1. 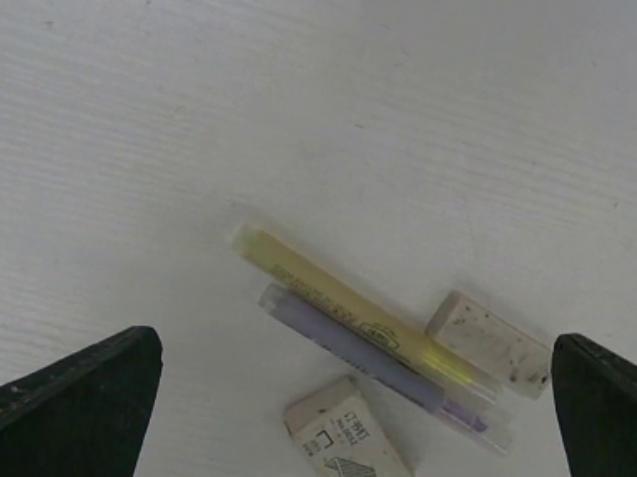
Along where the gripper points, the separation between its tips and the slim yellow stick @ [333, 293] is 59 mm.
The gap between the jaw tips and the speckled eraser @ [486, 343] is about 110 mm.
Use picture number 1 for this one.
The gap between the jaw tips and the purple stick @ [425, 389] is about 106 mm.
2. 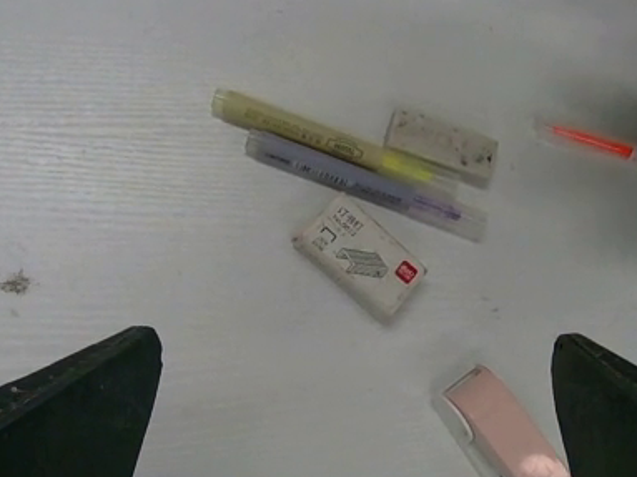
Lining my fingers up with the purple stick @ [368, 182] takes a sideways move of 1 mm right.
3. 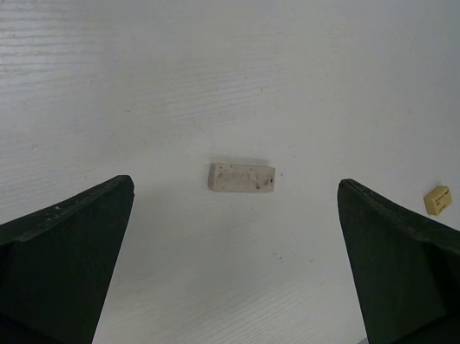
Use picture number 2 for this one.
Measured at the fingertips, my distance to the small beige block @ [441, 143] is 180 mm.
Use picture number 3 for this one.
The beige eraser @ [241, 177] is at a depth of 262 mm.
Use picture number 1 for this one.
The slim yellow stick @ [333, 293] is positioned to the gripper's left.
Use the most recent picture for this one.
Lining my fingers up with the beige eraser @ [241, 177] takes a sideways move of 2 mm right.
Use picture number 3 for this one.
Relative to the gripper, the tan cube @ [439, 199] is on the right.
